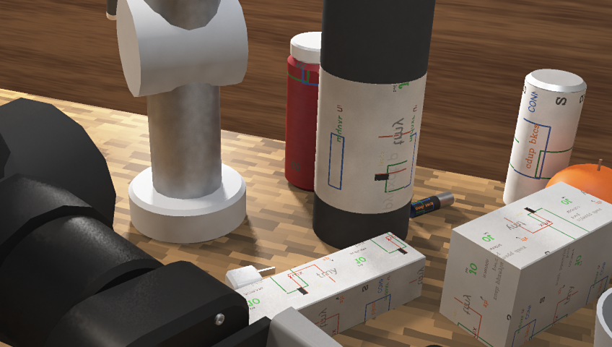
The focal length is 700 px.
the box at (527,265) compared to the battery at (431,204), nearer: the box
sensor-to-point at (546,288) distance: 499 mm
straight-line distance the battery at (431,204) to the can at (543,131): 122 mm
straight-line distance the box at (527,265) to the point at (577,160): 589 mm
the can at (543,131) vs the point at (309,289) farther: the can at (543,131)
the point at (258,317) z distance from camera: 468 mm
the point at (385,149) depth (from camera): 566 mm
